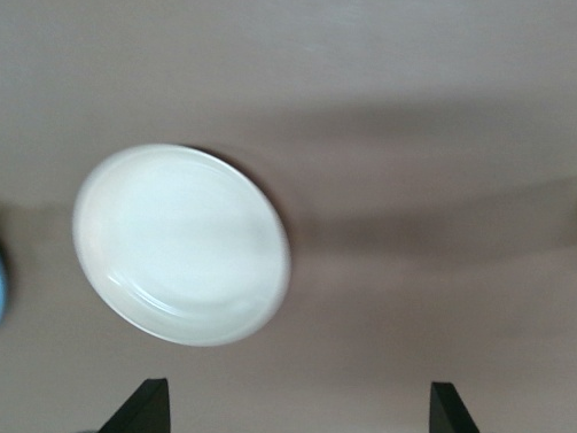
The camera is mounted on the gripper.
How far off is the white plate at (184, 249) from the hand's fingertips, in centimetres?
Roughly 29.9 cm.
